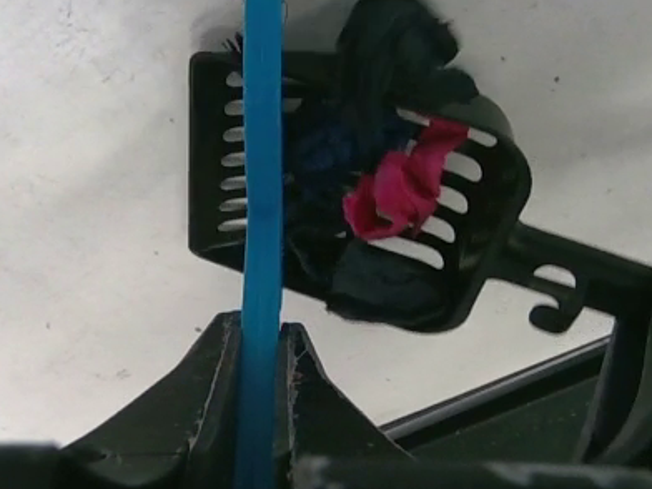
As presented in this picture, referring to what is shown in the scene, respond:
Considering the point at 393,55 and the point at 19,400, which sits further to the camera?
the point at 19,400

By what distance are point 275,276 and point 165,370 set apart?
0.23 m

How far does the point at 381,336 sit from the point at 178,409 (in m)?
0.26

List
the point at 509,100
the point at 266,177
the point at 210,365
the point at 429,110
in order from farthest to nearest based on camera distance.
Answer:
1. the point at 509,100
2. the point at 429,110
3. the point at 266,177
4. the point at 210,365

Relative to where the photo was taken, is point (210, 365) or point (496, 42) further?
point (496, 42)

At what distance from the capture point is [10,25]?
202 millimetres

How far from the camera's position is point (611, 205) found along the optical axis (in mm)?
295

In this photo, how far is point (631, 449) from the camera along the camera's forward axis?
160 mm

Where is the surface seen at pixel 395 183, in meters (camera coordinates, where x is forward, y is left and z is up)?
(0.207, -0.021, 0.019)

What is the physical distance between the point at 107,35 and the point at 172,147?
4.8 centimetres

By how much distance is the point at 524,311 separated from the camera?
1.116 feet

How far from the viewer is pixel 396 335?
340 millimetres

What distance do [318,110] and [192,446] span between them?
0.15 meters

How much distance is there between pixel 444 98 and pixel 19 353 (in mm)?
237

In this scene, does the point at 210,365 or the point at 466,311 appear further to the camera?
the point at 466,311

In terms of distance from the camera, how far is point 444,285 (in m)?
0.23

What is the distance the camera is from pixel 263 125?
0.446ft

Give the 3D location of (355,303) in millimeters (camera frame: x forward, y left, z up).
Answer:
(228, -10, -20)

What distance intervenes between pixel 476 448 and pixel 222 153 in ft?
0.96

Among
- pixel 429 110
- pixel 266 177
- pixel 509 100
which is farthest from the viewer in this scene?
pixel 509 100

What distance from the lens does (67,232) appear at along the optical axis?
263mm

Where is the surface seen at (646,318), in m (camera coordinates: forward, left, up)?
(0.225, -0.107, -0.025)

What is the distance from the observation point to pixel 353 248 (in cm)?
22.2
